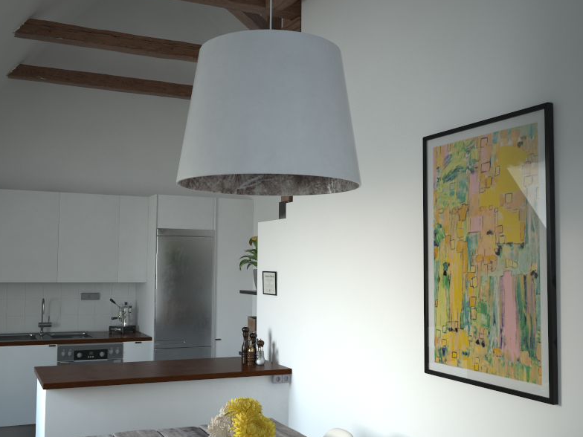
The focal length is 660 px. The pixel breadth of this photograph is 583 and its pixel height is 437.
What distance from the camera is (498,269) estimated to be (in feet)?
9.34

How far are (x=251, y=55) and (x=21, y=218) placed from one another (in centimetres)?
488

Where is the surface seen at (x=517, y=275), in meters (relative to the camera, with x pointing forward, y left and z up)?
(2.75, -0.93, -0.24)

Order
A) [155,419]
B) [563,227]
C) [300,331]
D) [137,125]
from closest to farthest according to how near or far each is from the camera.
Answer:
[563,227]
[155,419]
[300,331]
[137,125]

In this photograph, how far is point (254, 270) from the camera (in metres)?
5.63

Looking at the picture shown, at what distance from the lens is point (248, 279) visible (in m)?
7.08

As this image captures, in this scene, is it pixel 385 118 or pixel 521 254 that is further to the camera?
pixel 385 118

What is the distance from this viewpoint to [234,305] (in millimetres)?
6994

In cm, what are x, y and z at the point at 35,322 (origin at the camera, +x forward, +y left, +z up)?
(682, 268, -109)

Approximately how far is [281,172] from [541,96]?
48.5 inches

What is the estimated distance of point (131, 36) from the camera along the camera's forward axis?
223 inches

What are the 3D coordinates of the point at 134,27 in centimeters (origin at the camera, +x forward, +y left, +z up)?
(747, 177, 217)

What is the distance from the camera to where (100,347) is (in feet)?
20.9

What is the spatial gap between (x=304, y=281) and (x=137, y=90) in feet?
11.4

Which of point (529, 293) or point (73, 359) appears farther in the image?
point (73, 359)

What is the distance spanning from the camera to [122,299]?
7221mm

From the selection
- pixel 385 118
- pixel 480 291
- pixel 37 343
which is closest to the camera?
pixel 480 291

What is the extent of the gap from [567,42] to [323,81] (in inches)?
40.6

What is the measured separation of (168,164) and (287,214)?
3.08 m

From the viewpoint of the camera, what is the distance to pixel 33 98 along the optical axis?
6.95 meters

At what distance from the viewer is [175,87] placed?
23.5 ft

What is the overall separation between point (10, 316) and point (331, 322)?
405 cm

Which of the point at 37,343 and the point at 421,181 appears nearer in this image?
the point at 421,181
